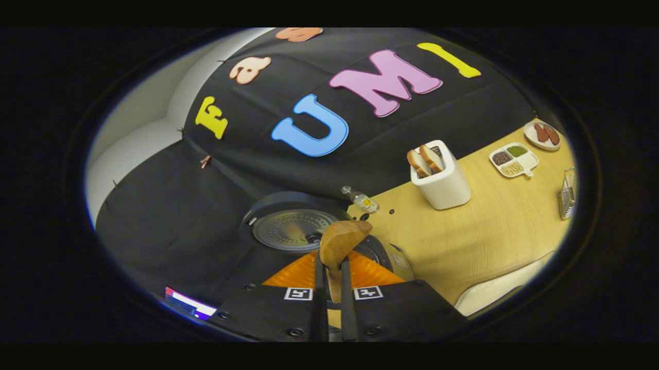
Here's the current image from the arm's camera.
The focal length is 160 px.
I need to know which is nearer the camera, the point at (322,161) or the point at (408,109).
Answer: the point at (408,109)
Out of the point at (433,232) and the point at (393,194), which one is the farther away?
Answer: the point at (393,194)
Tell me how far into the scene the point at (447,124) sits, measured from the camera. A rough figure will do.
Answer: around 400 millimetres
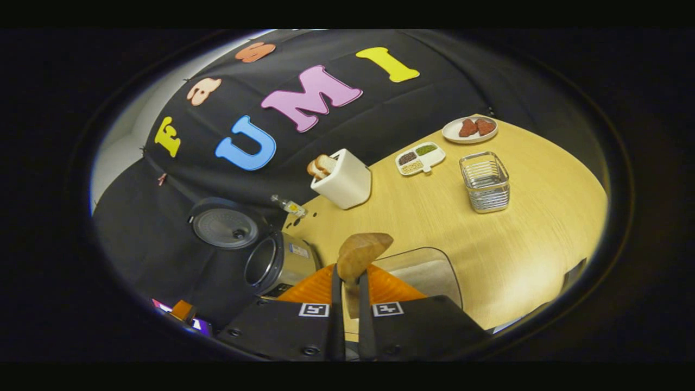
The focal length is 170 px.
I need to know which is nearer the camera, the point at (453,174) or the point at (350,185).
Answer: the point at (453,174)
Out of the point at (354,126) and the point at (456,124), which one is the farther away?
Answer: the point at (354,126)
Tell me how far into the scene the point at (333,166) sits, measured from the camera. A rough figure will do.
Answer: around 483 millimetres
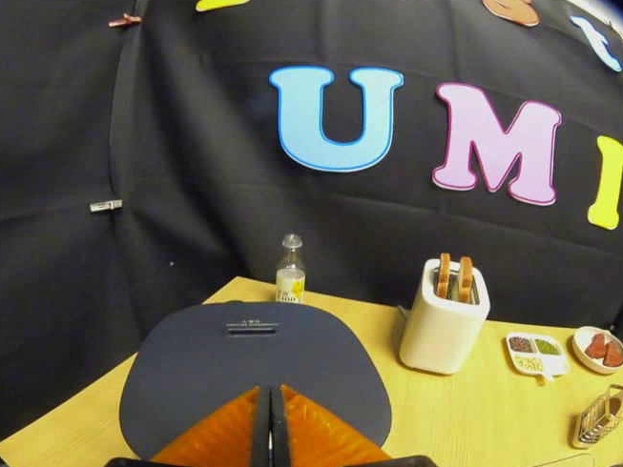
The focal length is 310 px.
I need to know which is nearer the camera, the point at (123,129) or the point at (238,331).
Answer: the point at (238,331)
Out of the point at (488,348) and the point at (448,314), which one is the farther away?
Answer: the point at (488,348)
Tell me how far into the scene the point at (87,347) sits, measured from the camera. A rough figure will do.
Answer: around 679 millimetres
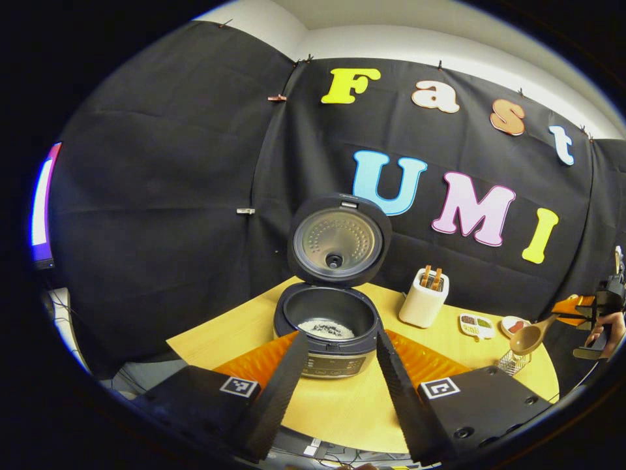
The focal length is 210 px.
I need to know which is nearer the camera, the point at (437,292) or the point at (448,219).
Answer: the point at (437,292)
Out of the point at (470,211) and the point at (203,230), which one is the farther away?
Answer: the point at (203,230)
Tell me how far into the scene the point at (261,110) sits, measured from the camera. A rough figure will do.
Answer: around 911 millimetres
